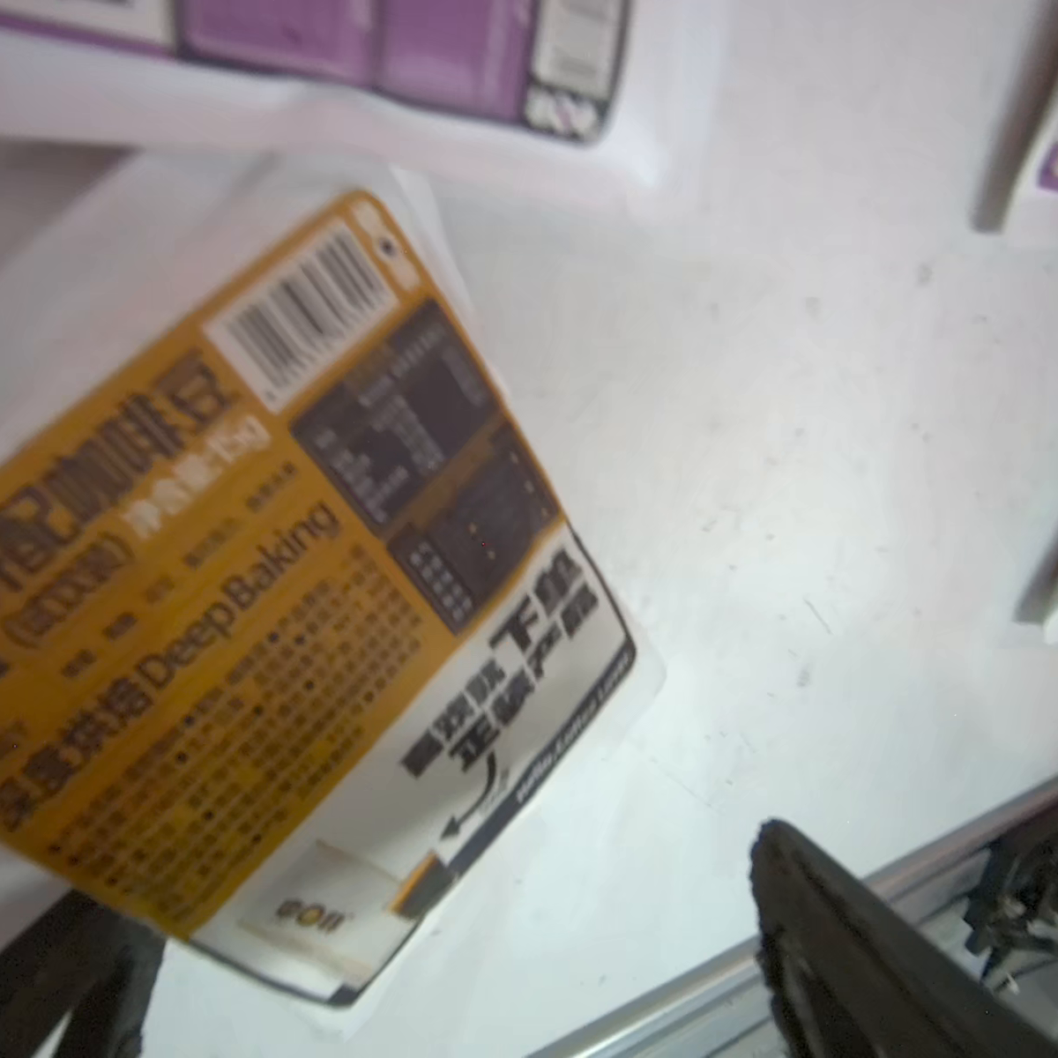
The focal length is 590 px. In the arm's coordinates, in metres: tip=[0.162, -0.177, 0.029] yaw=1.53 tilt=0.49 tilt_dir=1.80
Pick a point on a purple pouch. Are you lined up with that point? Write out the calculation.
Purple pouch: at (307, 38)
Spot straight below the gripper: (426, 801)
Error right in the picture ~ -0.013 m
Error up in the picture ~ 0.103 m
Picture right, in the arm's axes = (cos(yaw), sin(yaw)) = (cos(1.53), sin(1.53)) = (0.041, 0.999)
Picture up, in the arm's axes = (-sin(yaw), cos(yaw)) = (-0.999, 0.041)
Move = error right * picture right + error up * picture up = -0.013 * (0.041, 0.999) + 0.103 * (-0.999, 0.041) = (-0.103, -0.009) m
Goal = tip + move = (0.162, -0.177) + (-0.103, -0.009) = (0.059, -0.186) m
Distance to move = sqrt((-0.103)**2 + (-0.009)**2) = 0.103 m
Lined up (within 0.02 m)? 0.103 >= 0.02, so no
